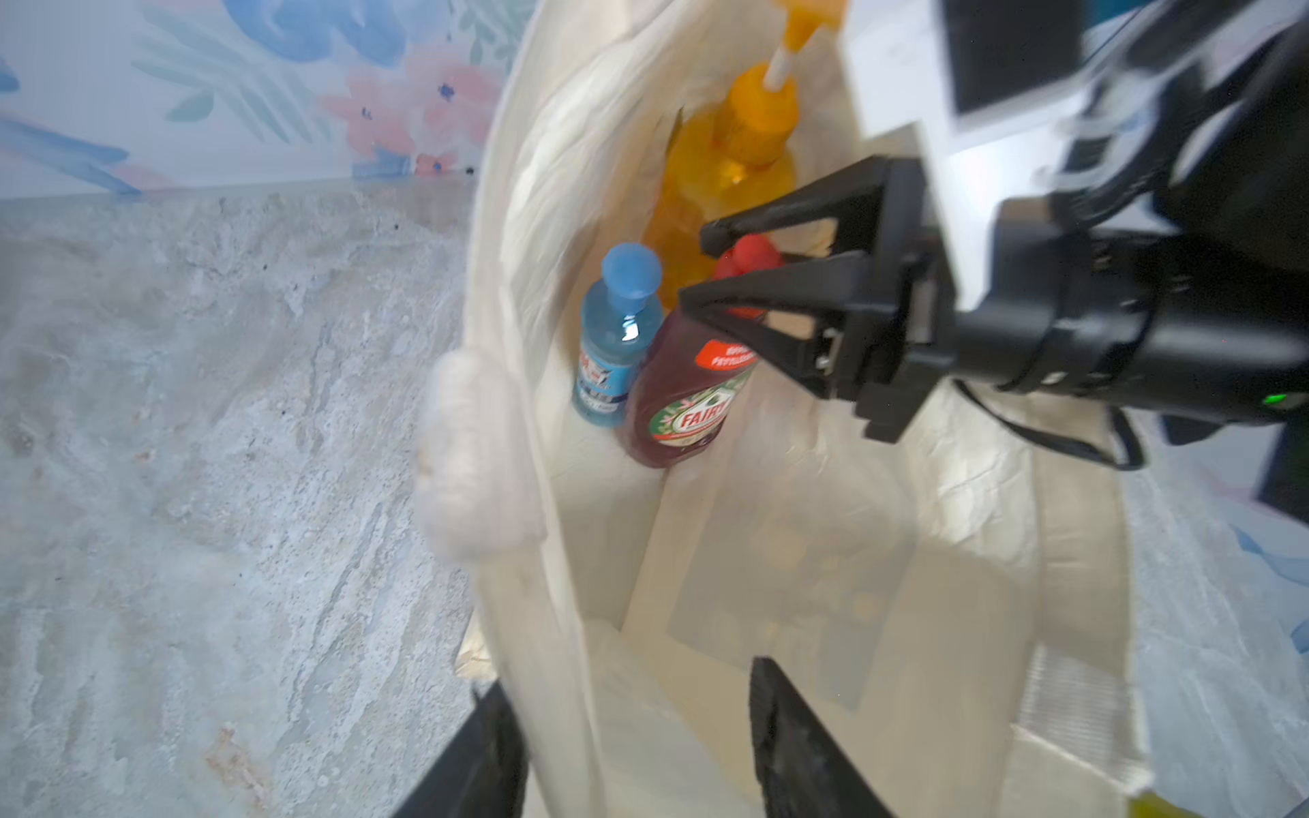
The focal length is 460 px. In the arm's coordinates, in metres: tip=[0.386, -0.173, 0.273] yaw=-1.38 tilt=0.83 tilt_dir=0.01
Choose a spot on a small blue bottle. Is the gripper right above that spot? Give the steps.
Small blue bottle: pixel (610, 339)
Going straight down, the gripper lands at: (575, 614)
Offset right in the picture ≈ 0.005 m
Offset up in the picture ≈ 0.144 m
Picture right, in the arm's axes = (cos(yaw), sin(yaw)) = (cos(-1.38), sin(-1.38)) = (0.190, -0.982)
Picture up, in the arm's axes = (-sin(yaw), cos(yaw)) = (0.982, 0.190)
Move = offset right × picture right + offset up × picture up = 0.005 × (0.190, -0.982) + 0.144 × (0.982, 0.190) = (0.142, 0.022) m
Goal = tip + move = (0.386, -0.173) + (0.142, 0.022) = (0.528, -0.151) m
Length of the move = √(0.142² + 0.022²) = 0.144 m
Lined up (within 0.02 m)? 0.144 ≥ 0.02, so no
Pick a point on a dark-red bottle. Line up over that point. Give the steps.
Dark-red bottle: pixel (690, 407)
Going straight down, the gripper lands at: (575, 614)
Offset right in the picture ≈ 0.055 m
Offset up in the picture ≈ 0.111 m
Picture right, in the arm's axes = (cos(yaw), sin(yaw)) = (cos(-1.38), sin(-1.38)) = (0.190, -0.982)
Picture up, in the arm's axes = (-sin(yaw), cos(yaw)) = (0.982, 0.190)
Move = offset right × picture right + offset up × picture up = 0.055 × (0.190, -0.982) + 0.111 × (0.982, 0.190) = (0.119, -0.033) m
Goal = tip + move = (0.386, -0.173) + (0.119, -0.033) = (0.505, -0.206) m
Length of the move = √(0.119² + (-0.033)²) = 0.123 m
Already lined up (within 0.02 m)? 0.123 ≥ 0.02, so no
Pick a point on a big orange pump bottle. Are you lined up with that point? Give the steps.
Big orange pump bottle: pixel (722, 167)
Going straight down, the gripper lands at: (575, 614)
Offset right in the picture ≈ 0.053 m
Offset up in the picture ≈ 0.205 m
Picture right, in the arm's axes = (cos(yaw), sin(yaw)) = (cos(-1.38), sin(-1.38)) = (0.190, -0.982)
Picture up, in the arm's axes = (-sin(yaw), cos(yaw)) = (0.982, 0.190)
Move = offset right × picture right + offset up × picture up = 0.053 × (0.190, -0.982) + 0.205 × (0.982, 0.190) = (0.211, -0.013) m
Goal = tip + move = (0.386, -0.173) + (0.211, -0.013) = (0.597, -0.186) m
Length of the move = √(0.211² + (-0.013)²) = 0.211 m
Lined up (within 0.02 m)? 0.211 ≥ 0.02, so no
